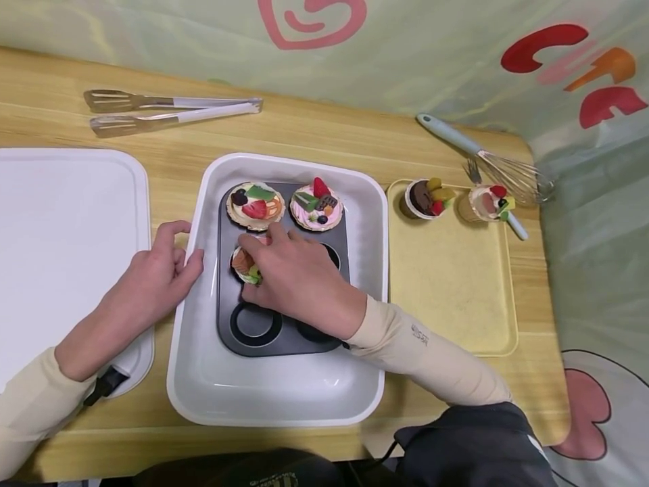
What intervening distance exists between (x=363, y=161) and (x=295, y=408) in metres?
0.420

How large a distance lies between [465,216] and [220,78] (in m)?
0.471

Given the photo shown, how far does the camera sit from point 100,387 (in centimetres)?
31.9

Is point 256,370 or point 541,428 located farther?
point 541,428

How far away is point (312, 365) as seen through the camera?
1.429 ft

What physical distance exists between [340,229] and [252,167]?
0.514 feet

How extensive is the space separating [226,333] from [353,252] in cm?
22.1

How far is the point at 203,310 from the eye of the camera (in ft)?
1.307

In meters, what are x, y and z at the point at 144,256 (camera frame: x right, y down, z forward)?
(-0.181, 0.014, 0.305)

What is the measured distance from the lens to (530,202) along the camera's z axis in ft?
1.975

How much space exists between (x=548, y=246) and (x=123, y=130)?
721 mm

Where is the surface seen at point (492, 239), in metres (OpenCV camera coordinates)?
(0.288, -0.008, 0.571)

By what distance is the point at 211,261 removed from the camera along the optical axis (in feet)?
1.370

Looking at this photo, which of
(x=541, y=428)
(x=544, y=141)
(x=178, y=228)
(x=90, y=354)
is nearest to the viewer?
(x=90, y=354)

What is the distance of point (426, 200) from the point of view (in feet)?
1.566

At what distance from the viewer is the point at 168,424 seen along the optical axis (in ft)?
1.177

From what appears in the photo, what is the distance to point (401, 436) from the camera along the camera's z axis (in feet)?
1.107

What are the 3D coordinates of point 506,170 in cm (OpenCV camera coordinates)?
(32.9, -14.8, 60.7)

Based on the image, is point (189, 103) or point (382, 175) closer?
point (189, 103)

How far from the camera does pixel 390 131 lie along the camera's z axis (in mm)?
566

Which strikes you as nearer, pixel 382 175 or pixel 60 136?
pixel 60 136

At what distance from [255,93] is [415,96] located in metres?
0.260

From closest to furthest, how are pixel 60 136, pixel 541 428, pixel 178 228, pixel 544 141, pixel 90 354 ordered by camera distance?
1. pixel 90 354
2. pixel 178 228
3. pixel 60 136
4. pixel 541 428
5. pixel 544 141
